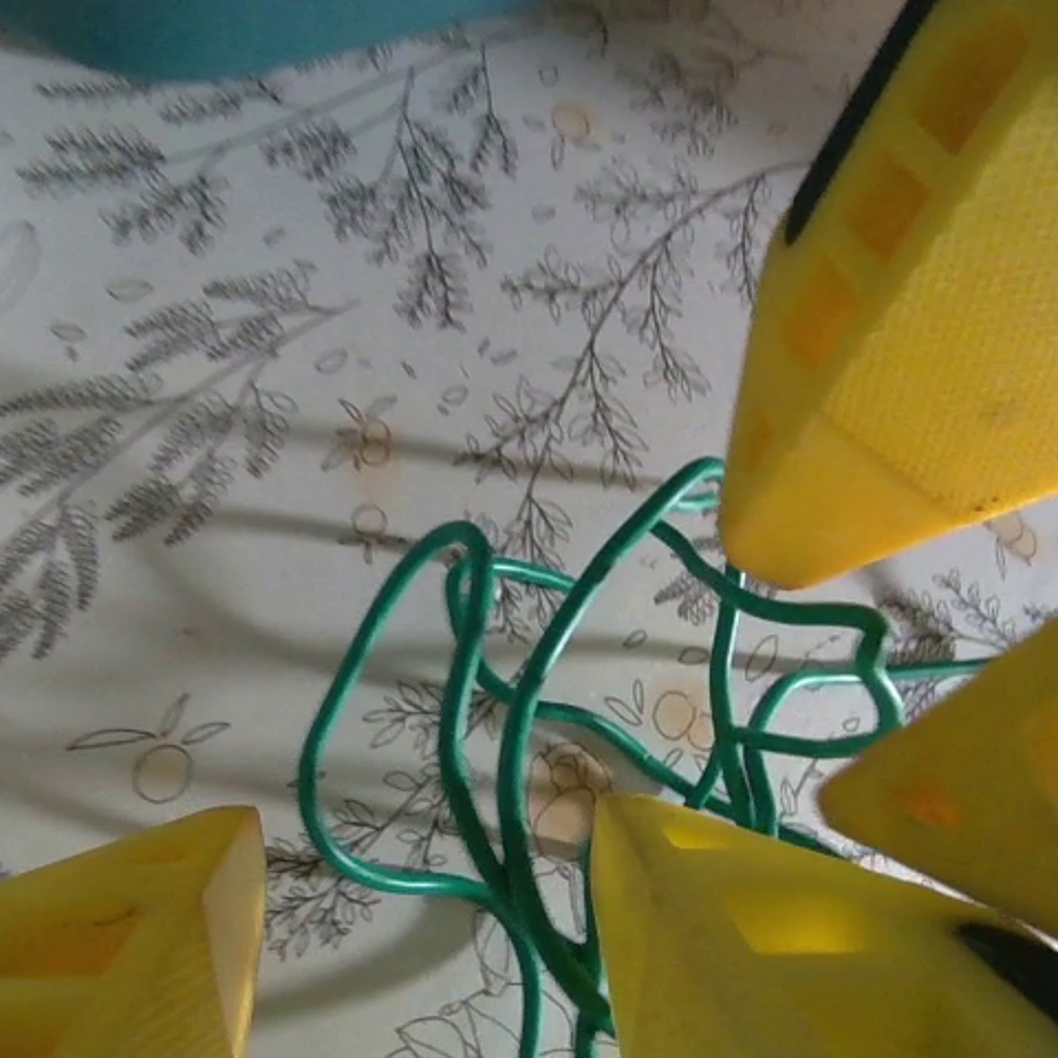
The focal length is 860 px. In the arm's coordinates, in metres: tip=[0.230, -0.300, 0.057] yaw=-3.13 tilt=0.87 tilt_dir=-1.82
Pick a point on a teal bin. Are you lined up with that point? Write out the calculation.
Teal bin: pixel (133, 38)
Going straight down, the gripper lands at: (354, 852)
Error right in the picture ≈ -0.045 m
Error up in the picture ≈ 0.128 m
Picture right, in the arm's axes = (cos(yaw), sin(yaw)) = (cos(-3.13), sin(-3.13)) = (-1.000, -0.012)
Picture up, in the arm's axes = (-sin(yaw), cos(yaw)) = (0.012, -1.000)
Move = error right * picture right + error up * picture up = -0.045 * (-1.000, -0.012) + 0.128 * (0.012, -1.000) = (0.047, -0.127) m
Goal = tip + move = (0.230, -0.300) + (0.047, -0.127) = (0.277, -0.427) m
Length of the move = sqrt(0.047^2 + (-0.127)^2) = 0.135 m
Lined up (within 0.02 m)? 0.135 >= 0.02, so no
